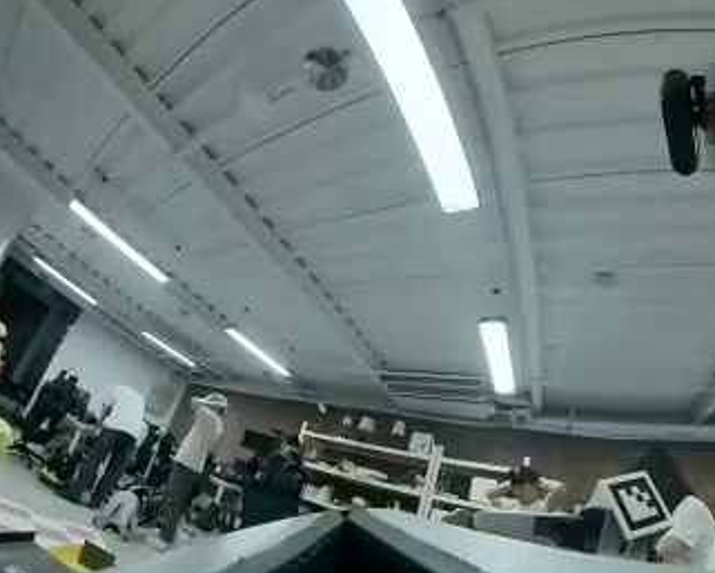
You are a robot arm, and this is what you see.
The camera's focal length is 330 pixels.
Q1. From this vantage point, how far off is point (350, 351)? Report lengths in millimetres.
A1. 3917

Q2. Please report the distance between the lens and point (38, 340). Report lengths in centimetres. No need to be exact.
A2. 399

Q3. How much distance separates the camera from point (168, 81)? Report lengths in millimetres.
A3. 1977

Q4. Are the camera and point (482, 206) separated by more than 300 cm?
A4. No.

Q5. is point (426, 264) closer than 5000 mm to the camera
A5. Yes.

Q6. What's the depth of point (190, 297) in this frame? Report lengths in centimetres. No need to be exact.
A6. 441

